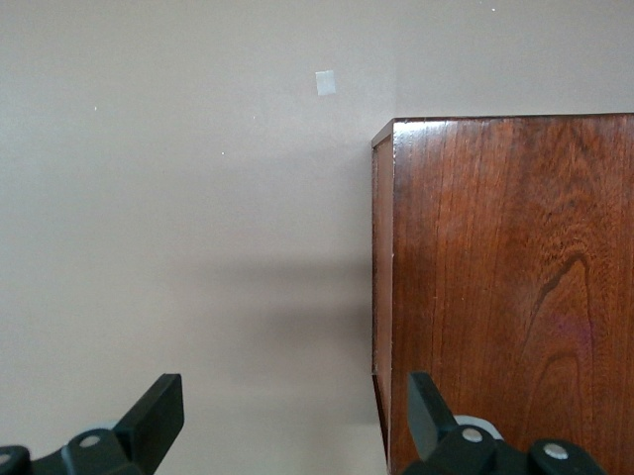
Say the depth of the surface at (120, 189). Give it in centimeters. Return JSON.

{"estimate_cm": 53.5}

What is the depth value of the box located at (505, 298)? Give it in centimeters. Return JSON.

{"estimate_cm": 33.0}

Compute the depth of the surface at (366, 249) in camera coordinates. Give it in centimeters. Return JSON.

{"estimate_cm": 53.7}

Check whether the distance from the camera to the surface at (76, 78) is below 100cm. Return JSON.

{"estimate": true}

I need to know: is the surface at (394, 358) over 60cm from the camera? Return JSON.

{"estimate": false}

